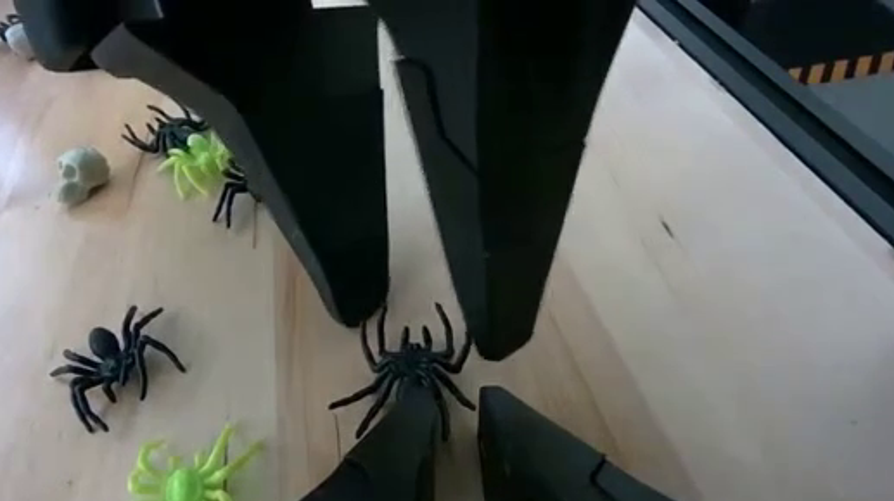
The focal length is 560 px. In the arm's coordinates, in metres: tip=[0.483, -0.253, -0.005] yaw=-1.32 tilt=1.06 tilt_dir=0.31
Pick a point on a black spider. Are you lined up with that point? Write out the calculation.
Black spider: pixel (410, 367)
Where the gripper would land if lowered straight down: (458, 421)
Gap right in the image ≈ -0.009 m
Gap up in the image ≈ 0.013 m
Image right, in the arm's axes = (cos(yaw), sin(yaw)) = (cos(-1.32), sin(-1.32)) = (0.248, -0.969)
Image up, in the arm's axes = (-sin(yaw), cos(yaw)) = (0.969, 0.248)
Move = gap right × image right + gap up × image up = -0.009 × (0.248, -0.969) + 0.013 × (0.969, 0.248) = (0.010, 0.012) m
Target = tip + move = (0.483, -0.253) + (0.010, 0.012) = (0.493, -0.241) m
Distance to move = √(0.010² + 0.012²) = 0.016 m
Lined up (within 0.02 m)? 0.016 < 0.02, so yes
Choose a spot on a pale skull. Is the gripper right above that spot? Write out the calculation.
Pale skull: pixel (82, 170)
Where the gripper would land if lowered straight down: (458, 421)
Gap right in the image ≈ -0.110 m
Gap up in the image ≈ 0.089 m
Image right, in the arm's axes = (cos(yaw), sin(yaw)) = (cos(-1.32), sin(-1.32)) = (0.248, -0.969)
Image up, in the arm's axes = (-sin(yaw), cos(yaw)) = (0.969, 0.248)
Move = gap right × image right + gap up × image up = -0.110 × (0.248, -0.969) + 0.089 × (0.969, 0.248) = (0.059, 0.129) m
Target = tip + move = (0.483, -0.253) + (0.059, 0.129) = (0.542, -0.124) m
Distance to move = √(0.059² + 0.129²) = 0.142 m
Lined up (within 0.02 m)? 0.142 ≥ 0.02, so no
